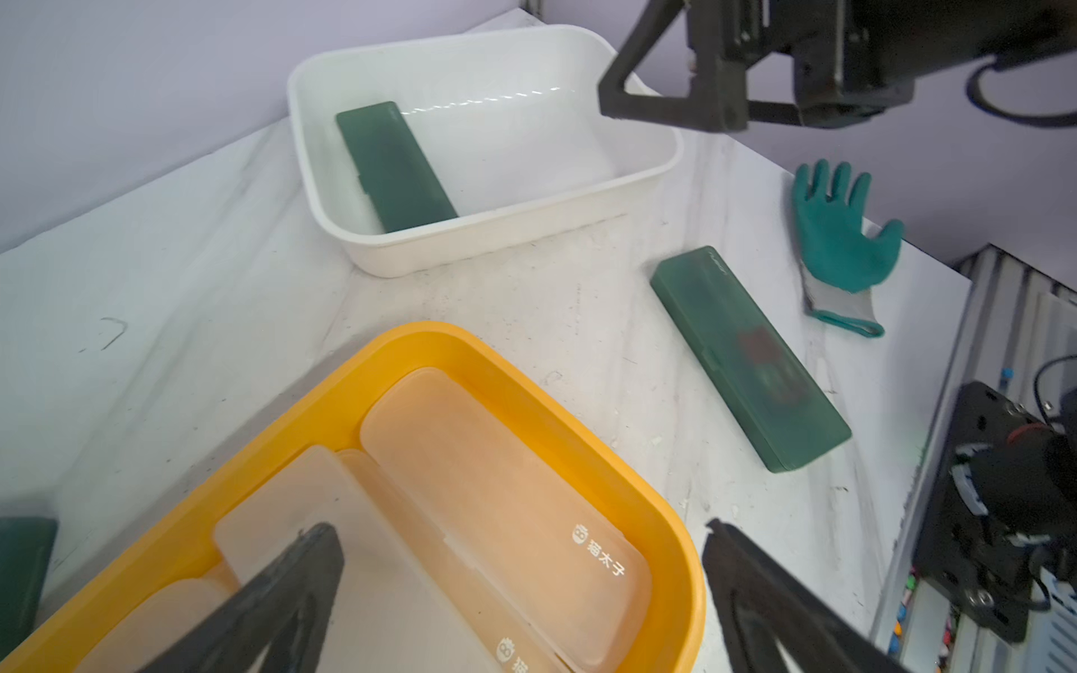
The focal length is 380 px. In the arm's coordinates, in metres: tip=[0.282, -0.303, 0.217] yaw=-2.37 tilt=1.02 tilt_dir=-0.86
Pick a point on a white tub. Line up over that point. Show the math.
White tub: at (540, 166)
Where the gripper would land: (508, 564)
Error right in the image ≈ 0.028 m
Error up in the image ≈ 0.379 m
Image right, in the arm's axes = (cos(yaw), sin(yaw)) = (cos(-2.37), sin(-2.37)) = (-0.717, -0.697)
Image up, in the arm's axes = (-sin(yaw), cos(yaw)) = (0.697, -0.717)
Move = error right × image right + error up × image up = 0.028 × (-0.717, -0.697) + 0.379 × (0.697, -0.717) = (0.244, -0.291) m
Target = tip + move = (0.282, -0.303) + (0.244, -0.291) = (0.526, -0.594) m
Length of the move = √(0.244² + (-0.291)²) = 0.380 m
Lined up before moving (within 0.02 m)? 0.380 ≥ 0.02, so no
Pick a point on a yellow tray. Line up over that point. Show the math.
Yellow tray: at (174, 552)
Where the gripper would land: (508, 564)
Error right in the image ≈ -0.179 m
Error up in the image ≈ 0.005 m
Image right, in the arm's axes = (cos(yaw), sin(yaw)) = (cos(-2.37), sin(-2.37)) = (-0.717, -0.697)
Image up, in the arm's axes = (-sin(yaw), cos(yaw)) = (0.697, -0.717)
Move = error right × image right + error up × image up = -0.179 × (-0.717, -0.697) + 0.005 × (0.697, -0.717) = (0.132, 0.121) m
Target = tip + move = (0.282, -0.303) + (0.132, 0.121) = (0.414, -0.182) m
Length of the move = √(0.132² + 0.121²) = 0.179 m
Lined up before moving (within 0.02 m)? 0.179 ≥ 0.02, so no
